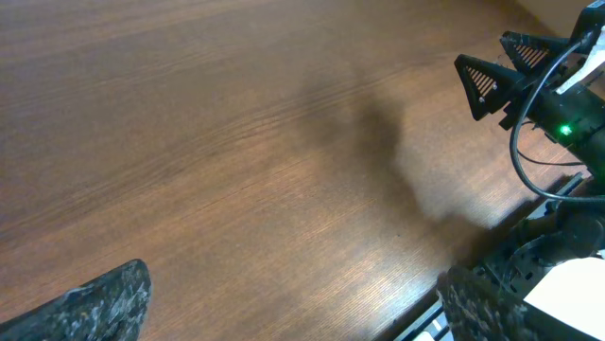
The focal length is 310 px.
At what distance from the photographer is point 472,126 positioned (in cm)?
57.6

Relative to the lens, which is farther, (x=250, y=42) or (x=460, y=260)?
(x=250, y=42)

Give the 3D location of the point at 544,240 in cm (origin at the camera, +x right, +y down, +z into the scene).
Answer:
(32.4, 9.2, 40.7)

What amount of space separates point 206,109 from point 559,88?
0.45 m

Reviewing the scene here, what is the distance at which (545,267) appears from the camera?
17.06 inches

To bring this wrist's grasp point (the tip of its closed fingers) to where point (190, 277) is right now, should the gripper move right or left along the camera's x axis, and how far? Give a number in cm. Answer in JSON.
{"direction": "left", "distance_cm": 13.5}

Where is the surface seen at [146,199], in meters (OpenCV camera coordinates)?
(-0.204, 0.037, 0.397)

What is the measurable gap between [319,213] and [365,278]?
10.7cm

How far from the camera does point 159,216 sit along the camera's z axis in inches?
15.38

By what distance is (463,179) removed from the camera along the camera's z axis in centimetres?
51.7

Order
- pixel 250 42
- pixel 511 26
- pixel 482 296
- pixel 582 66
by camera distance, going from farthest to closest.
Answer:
pixel 511 26
pixel 250 42
pixel 582 66
pixel 482 296

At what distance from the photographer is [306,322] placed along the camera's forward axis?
0.37 m

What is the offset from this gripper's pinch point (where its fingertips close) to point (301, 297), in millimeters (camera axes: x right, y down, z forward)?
(-2, 124, 288)

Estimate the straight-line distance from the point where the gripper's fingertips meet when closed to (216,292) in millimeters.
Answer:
310

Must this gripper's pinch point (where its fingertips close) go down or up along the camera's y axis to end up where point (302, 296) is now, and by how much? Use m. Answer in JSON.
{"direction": "down", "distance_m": 0.122}

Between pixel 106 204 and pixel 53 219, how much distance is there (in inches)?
2.26

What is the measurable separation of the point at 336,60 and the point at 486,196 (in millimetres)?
358

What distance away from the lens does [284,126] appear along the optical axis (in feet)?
1.61

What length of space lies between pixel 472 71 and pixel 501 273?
28.0cm

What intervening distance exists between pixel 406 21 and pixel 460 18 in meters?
0.16

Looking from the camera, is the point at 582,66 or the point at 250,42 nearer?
the point at 582,66

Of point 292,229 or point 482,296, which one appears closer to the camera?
point 482,296

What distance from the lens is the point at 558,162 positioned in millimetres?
580

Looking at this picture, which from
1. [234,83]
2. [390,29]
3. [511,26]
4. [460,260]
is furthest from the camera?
[511,26]

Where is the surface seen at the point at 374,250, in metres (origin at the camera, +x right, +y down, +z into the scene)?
(0.100, 0.111, 0.430)

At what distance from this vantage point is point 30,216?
1.184ft

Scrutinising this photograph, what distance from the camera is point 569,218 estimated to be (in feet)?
1.19
